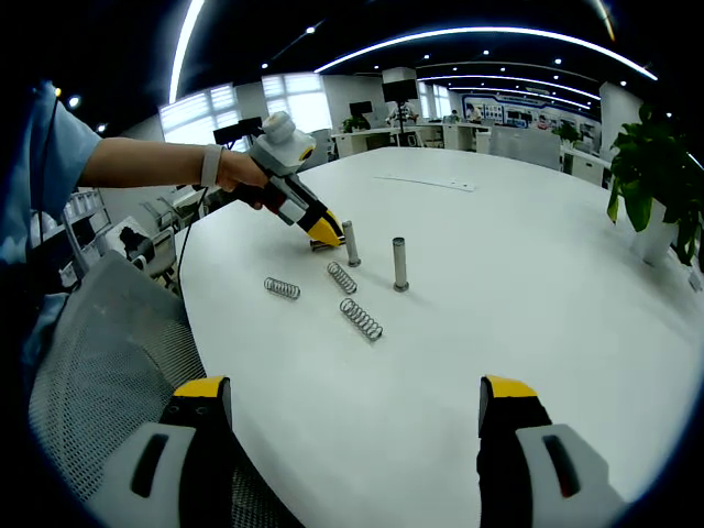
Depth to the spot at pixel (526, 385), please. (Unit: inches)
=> 3.0 inches
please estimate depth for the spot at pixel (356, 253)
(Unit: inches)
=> 11.5 inches
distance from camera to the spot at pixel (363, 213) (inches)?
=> 16.9 inches
